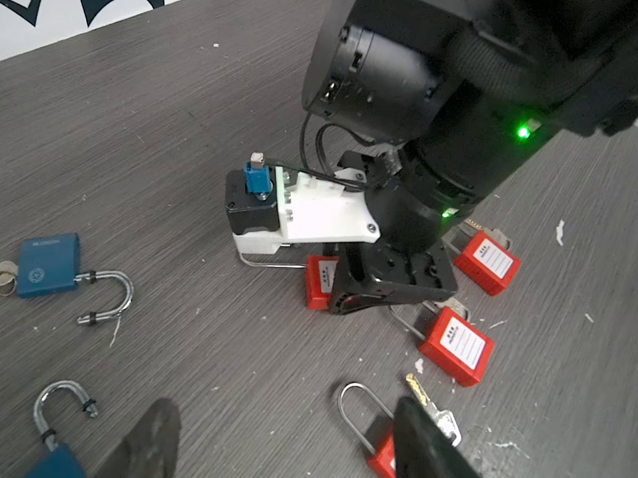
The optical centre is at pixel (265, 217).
What is the vector from the point where the gripper's fingertips close together to the red padlock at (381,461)? Camera axes: x right, y down, z forward. Unit: centimetres. (6.7, 10.7, 15.6)
If the gripper's fingertips are the origin and the axes are the camera's (x right, y down, z forward), what are the white label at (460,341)'s coordinates in centimetres? (14.5, 5.1, 21.0)
